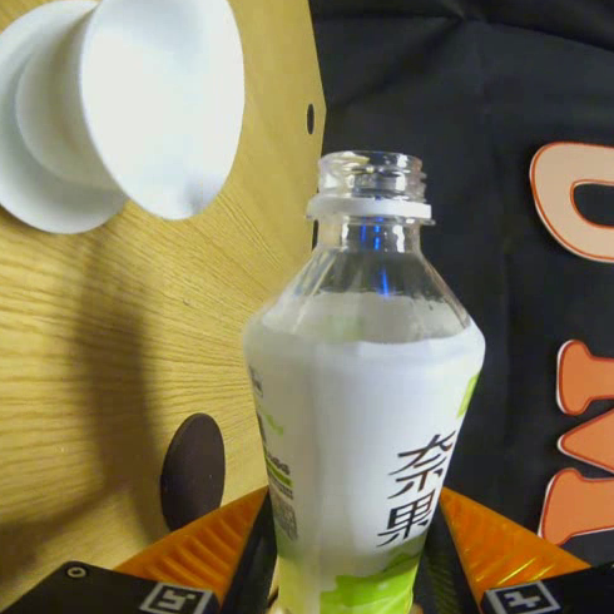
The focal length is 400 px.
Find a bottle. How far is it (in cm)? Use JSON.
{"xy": [362, 340], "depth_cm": 7.4}
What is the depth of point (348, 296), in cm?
8.1
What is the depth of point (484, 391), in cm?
54.7
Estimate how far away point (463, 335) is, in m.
0.081
